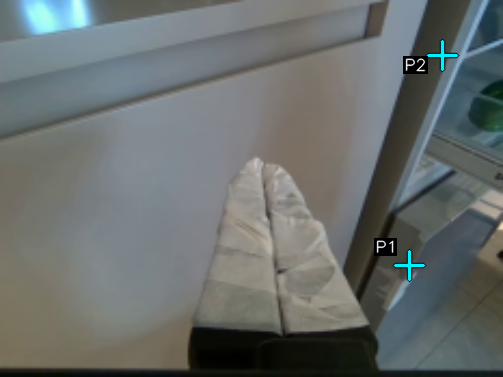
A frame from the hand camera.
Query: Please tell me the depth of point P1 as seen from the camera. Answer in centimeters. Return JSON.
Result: {"estimate_cm": 56.7}
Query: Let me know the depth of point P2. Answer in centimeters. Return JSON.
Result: {"estimate_cm": 40.8}
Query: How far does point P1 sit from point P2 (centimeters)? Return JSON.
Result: {"estimate_cm": 32.5}
